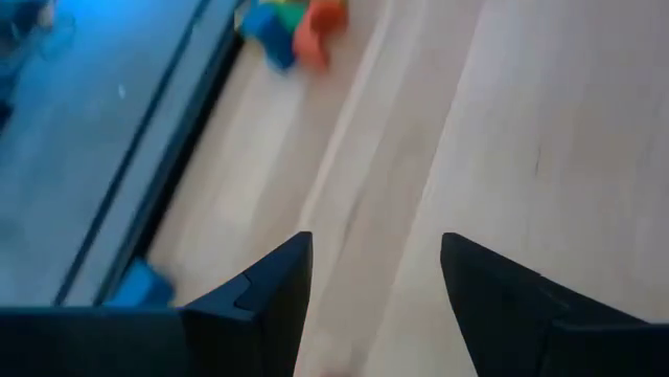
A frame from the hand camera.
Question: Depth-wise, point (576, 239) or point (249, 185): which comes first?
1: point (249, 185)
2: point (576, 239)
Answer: 2

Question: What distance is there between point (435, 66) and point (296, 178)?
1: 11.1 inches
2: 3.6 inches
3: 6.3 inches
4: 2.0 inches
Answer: 3

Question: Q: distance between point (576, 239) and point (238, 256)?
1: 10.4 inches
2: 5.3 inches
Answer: 1

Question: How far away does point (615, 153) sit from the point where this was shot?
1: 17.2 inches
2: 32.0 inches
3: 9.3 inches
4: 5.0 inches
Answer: 3

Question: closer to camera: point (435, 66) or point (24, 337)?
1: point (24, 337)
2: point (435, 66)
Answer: 1

